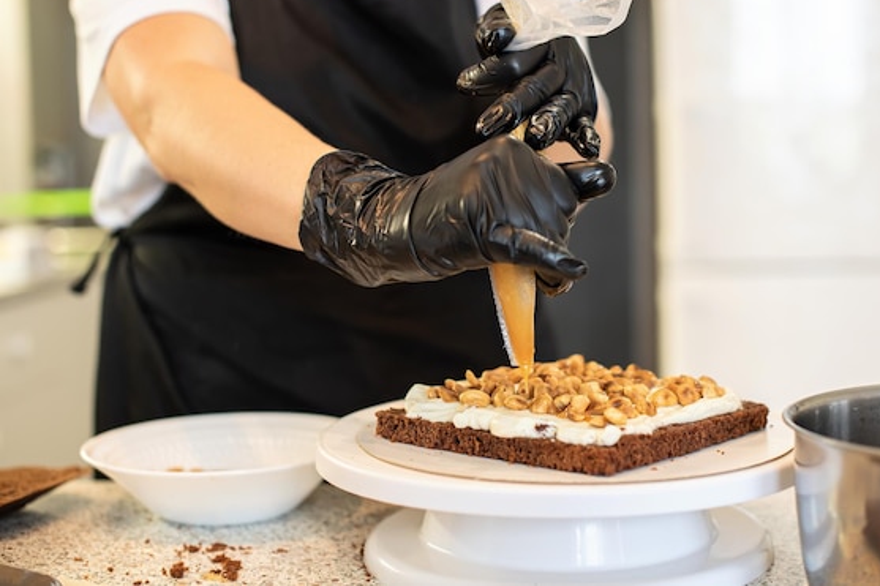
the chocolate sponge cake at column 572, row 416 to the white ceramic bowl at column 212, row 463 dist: 31 cm.
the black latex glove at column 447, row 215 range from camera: 96 cm.
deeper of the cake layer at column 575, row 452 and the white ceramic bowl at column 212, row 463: The white ceramic bowl.
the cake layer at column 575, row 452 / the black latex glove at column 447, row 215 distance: 15 cm.
